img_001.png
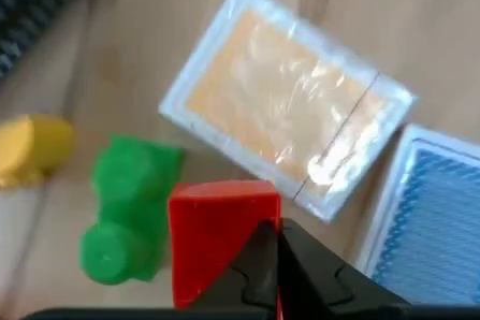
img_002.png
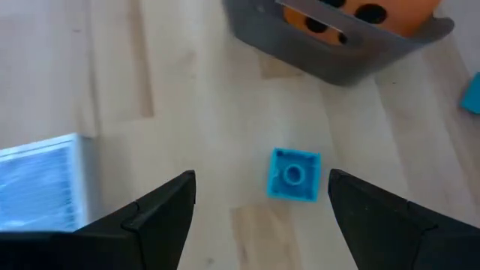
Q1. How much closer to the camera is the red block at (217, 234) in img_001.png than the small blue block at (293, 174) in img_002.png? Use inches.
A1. 2.4 inches

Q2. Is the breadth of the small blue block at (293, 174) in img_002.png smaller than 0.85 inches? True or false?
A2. false

